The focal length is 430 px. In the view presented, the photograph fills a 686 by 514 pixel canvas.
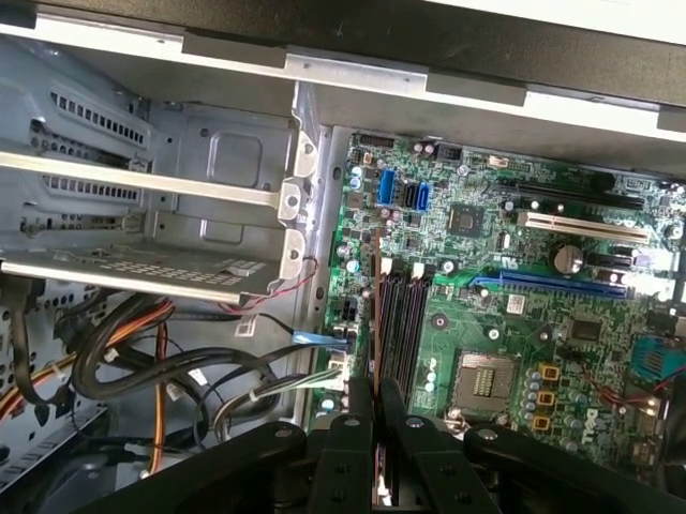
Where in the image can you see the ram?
(375,311)

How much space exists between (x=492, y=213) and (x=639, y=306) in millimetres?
127

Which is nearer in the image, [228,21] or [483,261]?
[228,21]

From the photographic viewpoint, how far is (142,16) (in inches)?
4.88

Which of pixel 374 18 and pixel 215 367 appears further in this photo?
pixel 215 367

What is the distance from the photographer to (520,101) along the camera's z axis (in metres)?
0.133

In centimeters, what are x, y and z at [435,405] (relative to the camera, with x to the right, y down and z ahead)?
(6.5, 10.2, 29.8)

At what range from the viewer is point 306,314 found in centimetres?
29.9

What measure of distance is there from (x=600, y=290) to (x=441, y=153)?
14.8 cm

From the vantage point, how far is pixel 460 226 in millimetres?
286

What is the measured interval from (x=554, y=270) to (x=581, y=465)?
22.5 cm

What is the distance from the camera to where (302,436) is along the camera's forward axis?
0.341 ft

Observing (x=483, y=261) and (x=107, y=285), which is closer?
(x=107, y=285)

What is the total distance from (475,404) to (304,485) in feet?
0.733

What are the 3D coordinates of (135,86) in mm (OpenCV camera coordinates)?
(-121, -102, 243)

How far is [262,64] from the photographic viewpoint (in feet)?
0.428

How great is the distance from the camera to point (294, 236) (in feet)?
0.470

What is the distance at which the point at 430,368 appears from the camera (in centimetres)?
29.6
